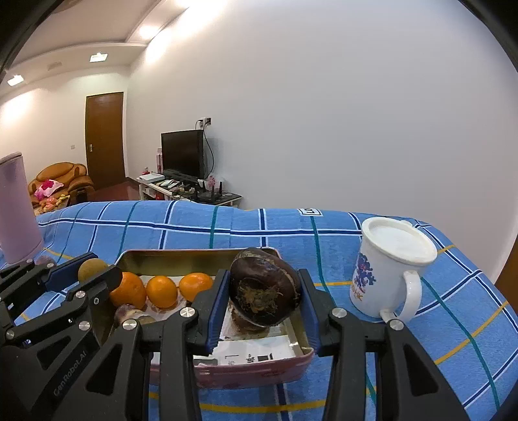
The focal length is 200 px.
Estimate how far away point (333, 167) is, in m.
1.08
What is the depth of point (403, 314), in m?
0.14
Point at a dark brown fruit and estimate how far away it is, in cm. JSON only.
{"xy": [264, 287], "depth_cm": 9.6}
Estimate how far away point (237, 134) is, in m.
1.45
